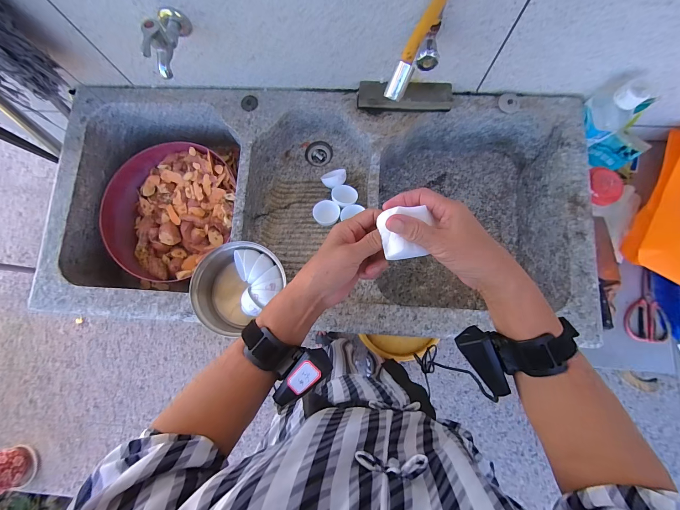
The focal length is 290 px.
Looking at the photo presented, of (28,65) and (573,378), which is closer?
(573,378)

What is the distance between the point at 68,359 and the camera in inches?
54.70

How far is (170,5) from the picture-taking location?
0.50m

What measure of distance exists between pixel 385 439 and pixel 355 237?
21.2cm

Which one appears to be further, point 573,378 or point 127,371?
point 127,371

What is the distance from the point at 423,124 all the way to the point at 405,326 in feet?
1.59

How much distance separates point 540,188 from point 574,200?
9.4 cm

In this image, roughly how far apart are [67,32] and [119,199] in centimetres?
34.9

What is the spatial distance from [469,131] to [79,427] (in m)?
1.92

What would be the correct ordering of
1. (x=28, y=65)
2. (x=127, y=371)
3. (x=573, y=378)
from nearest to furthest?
(x=573, y=378) → (x=28, y=65) → (x=127, y=371)

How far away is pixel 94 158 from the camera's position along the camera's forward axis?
71.4 centimetres

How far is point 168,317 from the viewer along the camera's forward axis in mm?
614

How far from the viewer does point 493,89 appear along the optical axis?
2.117 feet

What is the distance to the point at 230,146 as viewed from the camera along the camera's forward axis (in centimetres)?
86.2

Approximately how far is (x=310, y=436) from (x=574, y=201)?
678 mm

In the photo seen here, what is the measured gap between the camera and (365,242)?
31.6 cm

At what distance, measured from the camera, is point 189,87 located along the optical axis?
67.1 centimetres

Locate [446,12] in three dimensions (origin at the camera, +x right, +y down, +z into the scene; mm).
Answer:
(177, -405, 487)

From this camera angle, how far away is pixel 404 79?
14.77 inches

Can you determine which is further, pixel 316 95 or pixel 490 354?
pixel 316 95

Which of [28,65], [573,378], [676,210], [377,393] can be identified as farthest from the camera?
[676,210]

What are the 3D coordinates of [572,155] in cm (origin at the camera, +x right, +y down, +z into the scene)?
(49.6, -21.3, 62.4)

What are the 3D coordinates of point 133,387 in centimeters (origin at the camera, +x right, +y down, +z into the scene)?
(-94.2, 60.3, 133.0)
